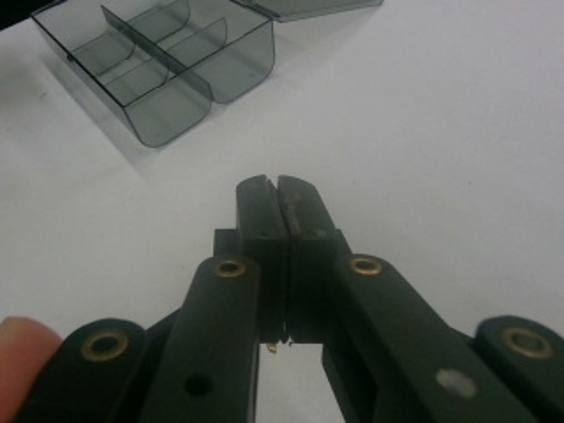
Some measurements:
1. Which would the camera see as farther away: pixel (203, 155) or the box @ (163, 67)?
the box @ (163, 67)
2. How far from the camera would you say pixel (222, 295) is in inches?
2.6 in
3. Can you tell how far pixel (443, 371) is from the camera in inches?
2.1 in
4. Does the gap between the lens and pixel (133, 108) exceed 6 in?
yes
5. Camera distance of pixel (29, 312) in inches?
7.9 in
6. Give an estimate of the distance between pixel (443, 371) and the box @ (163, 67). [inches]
12.1 in
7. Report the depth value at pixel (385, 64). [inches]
11.6 in
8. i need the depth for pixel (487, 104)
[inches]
10.2 in
